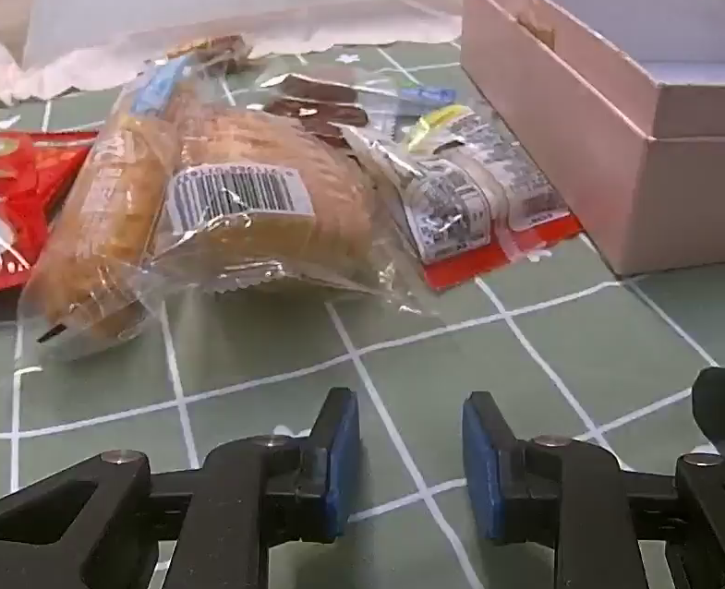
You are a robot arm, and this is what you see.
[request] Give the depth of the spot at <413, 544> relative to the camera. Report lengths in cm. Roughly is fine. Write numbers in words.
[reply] fifteen centimetres
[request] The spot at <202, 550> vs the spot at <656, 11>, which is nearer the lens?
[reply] the spot at <202, 550>
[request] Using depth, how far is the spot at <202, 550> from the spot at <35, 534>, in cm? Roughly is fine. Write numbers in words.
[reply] two centimetres
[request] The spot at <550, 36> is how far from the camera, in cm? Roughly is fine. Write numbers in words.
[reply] twenty-four centimetres
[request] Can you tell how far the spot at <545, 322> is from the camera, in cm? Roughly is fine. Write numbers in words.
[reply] twenty centimetres
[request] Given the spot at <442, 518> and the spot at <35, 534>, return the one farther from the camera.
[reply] the spot at <442, 518>
